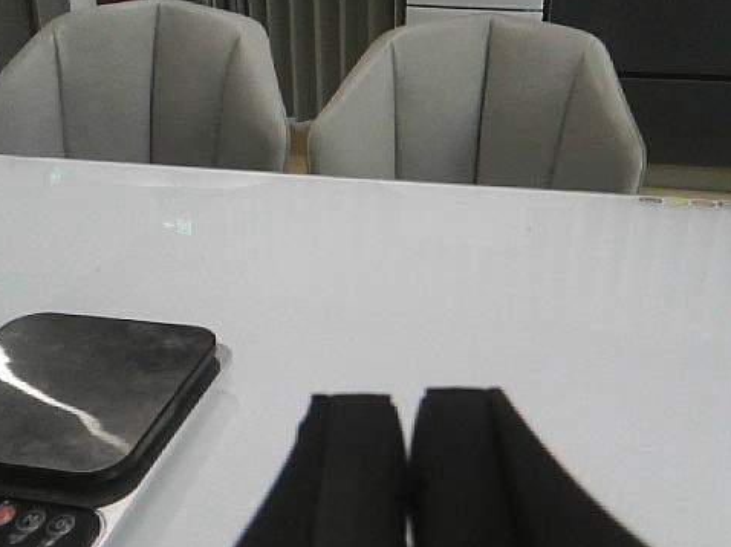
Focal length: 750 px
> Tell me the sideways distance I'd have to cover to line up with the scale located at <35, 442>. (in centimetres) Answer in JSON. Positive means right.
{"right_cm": -17.7}
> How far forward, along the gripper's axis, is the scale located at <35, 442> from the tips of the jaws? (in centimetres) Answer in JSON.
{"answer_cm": 21.3}
